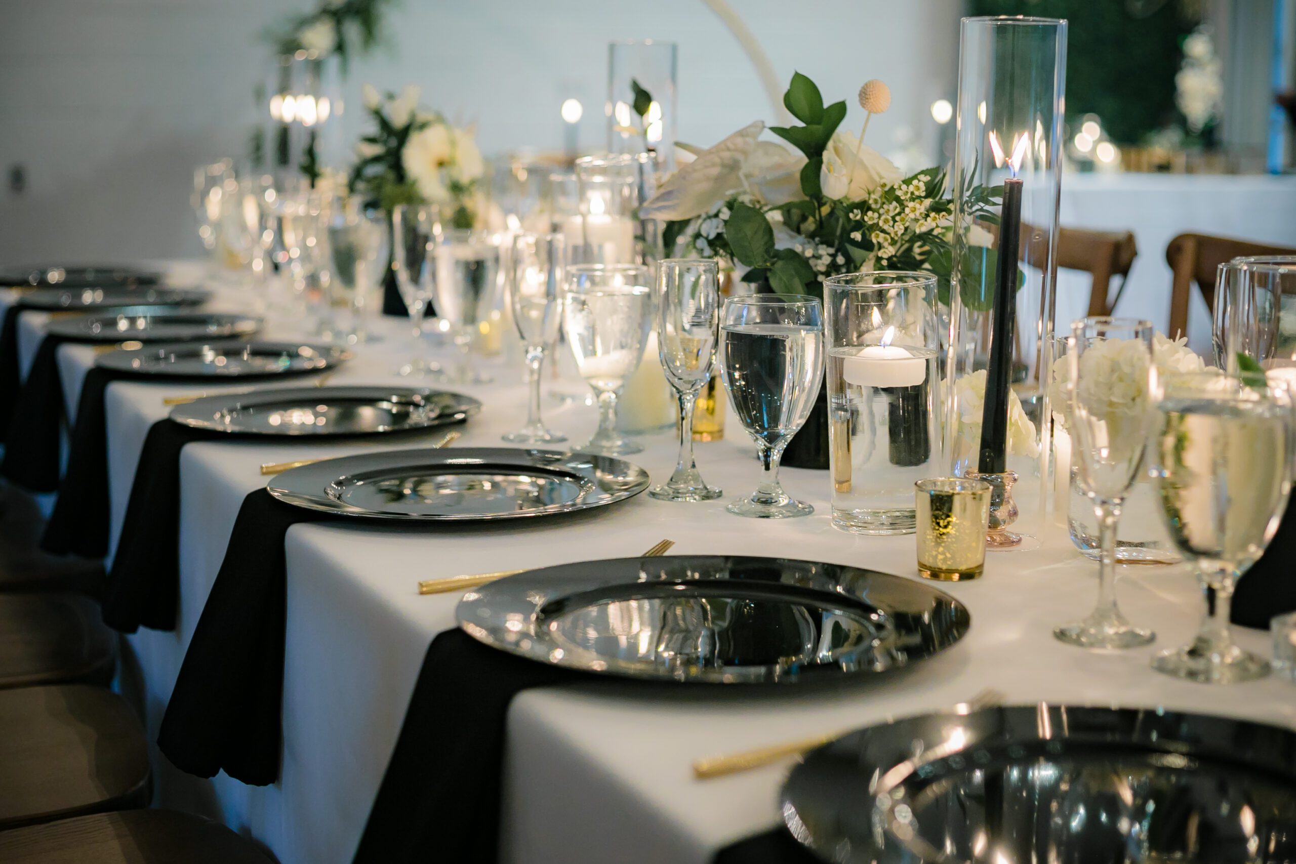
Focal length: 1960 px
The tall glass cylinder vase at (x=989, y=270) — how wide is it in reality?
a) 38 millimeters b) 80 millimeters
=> b
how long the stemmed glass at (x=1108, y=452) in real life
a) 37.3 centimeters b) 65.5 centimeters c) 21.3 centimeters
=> c
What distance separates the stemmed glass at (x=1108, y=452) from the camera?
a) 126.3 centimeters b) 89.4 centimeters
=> a
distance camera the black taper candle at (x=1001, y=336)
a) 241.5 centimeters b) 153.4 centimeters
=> b
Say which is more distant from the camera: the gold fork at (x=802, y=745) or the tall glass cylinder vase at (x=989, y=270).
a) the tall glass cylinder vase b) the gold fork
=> a
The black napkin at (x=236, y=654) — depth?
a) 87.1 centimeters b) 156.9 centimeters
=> b
